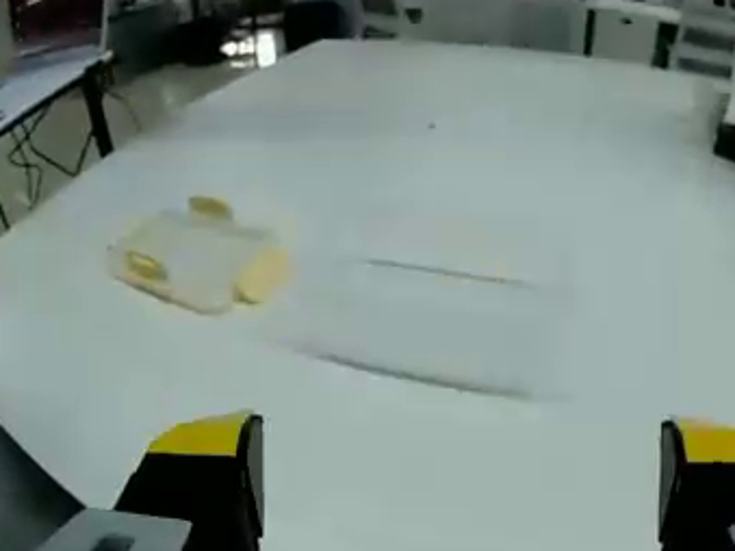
From the camera, point x=228, y=35 is more distant than point x=81, y=55 by 400.3 centimetres.
The distance between the lens and point x=506, y=447 is 24.4 centimetres.
Point x=543, y=50 is at a depth of 99.8 centimetres.
In this image, the depth of point x=458, y=332 is roughly 31.8 centimetres.
